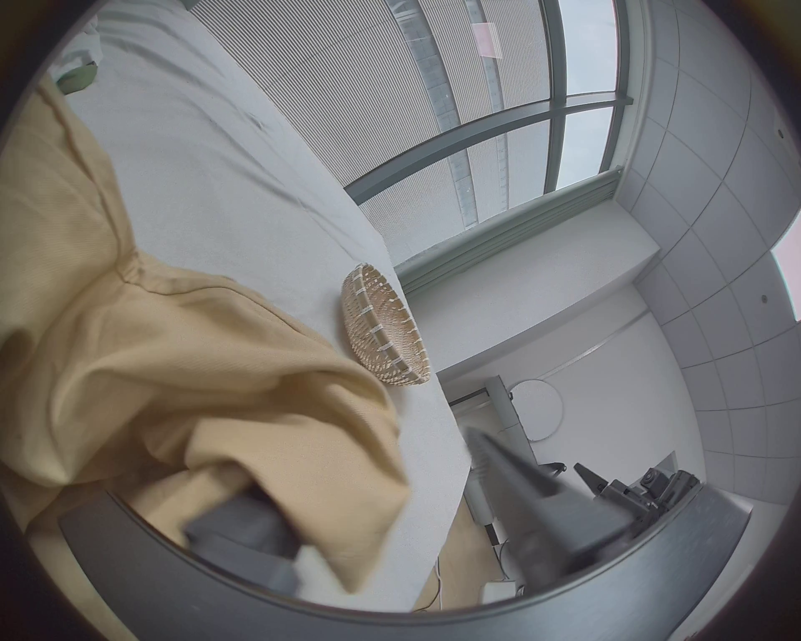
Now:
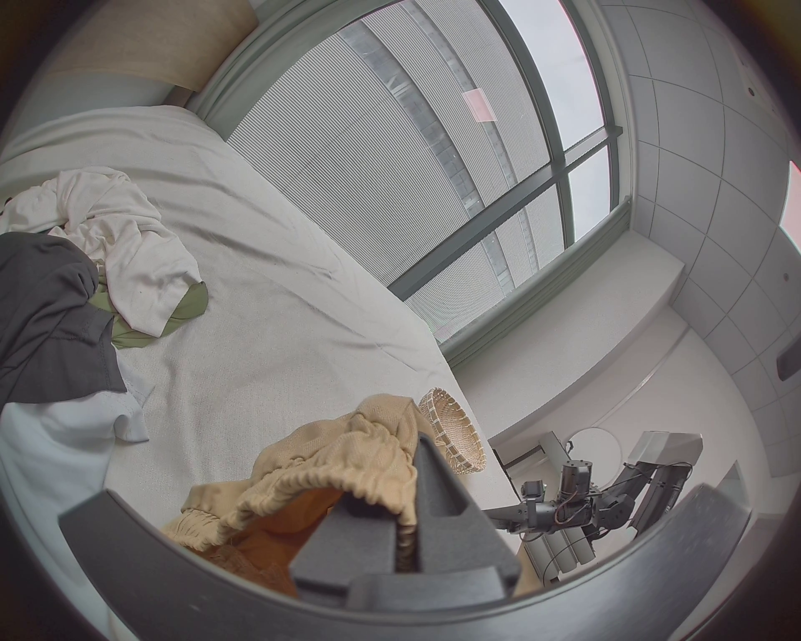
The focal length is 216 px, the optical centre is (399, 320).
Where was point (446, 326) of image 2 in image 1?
[402, 247]
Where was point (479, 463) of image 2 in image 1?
[422, 374]
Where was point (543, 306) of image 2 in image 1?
[509, 248]
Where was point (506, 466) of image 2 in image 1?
[450, 403]
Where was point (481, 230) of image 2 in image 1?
[458, 141]
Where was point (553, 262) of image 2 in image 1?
[525, 204]
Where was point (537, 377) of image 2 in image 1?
[491, 317]
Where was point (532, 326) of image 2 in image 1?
[493, 266]
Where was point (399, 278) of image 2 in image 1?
[355, 181]
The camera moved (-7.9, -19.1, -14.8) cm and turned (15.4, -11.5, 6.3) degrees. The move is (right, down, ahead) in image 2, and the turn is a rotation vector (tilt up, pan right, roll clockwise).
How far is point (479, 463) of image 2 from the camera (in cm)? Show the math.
Match in image 1: (422, 374)
Lens distortion: too large to triangulate
Estimated depth ≈ 53.7 cm
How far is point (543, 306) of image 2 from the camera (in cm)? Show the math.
Match in image 1: (509, 248)
Lens distortion: too large to triangulate
Estimated depth ≈ 190.7 cm
